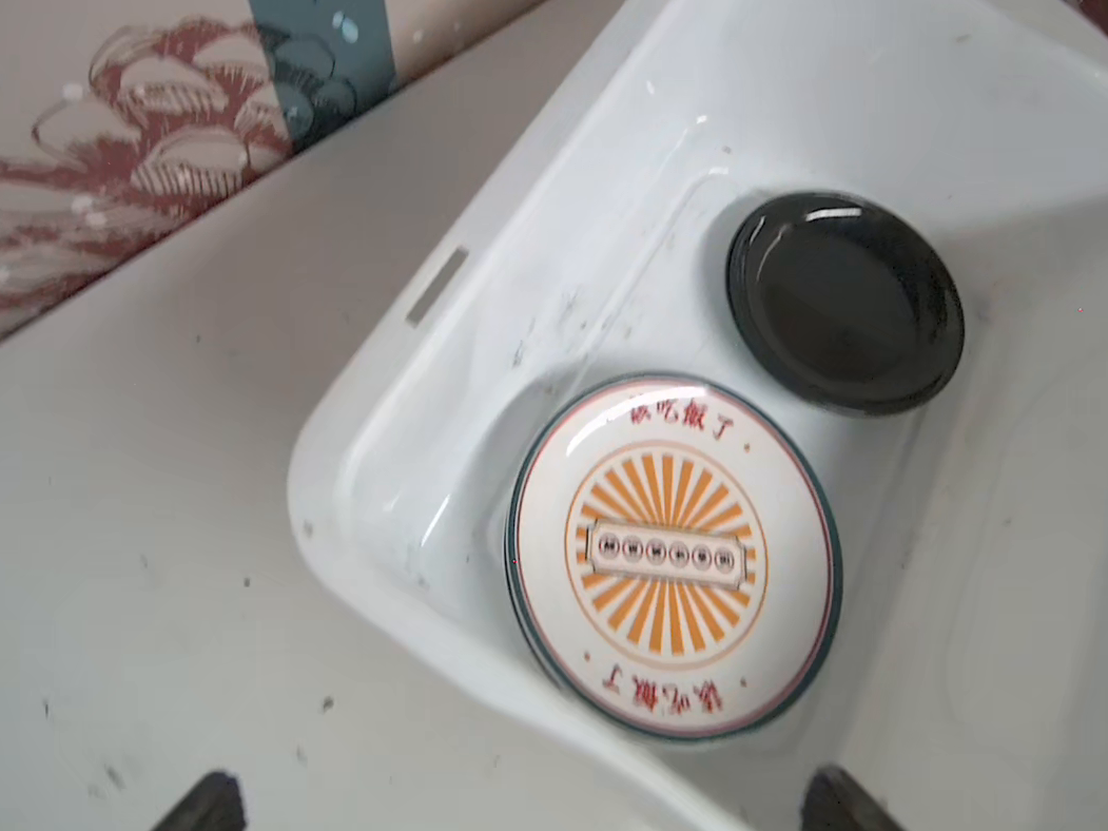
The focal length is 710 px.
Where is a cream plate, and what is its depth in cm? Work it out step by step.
Pixel: (669, 534)
Endpoints: (529, 452), (819, 660)
Span in pixels = sqrt((819 - 529)**2 + (660 - 452)**2) = 357 px
Real span ~ 17.8 cm
Depth = focal length * real span / span in pixels = 710 * 17.8 / 357 = 35.4 cm
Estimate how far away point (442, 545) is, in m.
0.38
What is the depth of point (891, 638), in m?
0.40
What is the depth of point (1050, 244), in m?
0.45
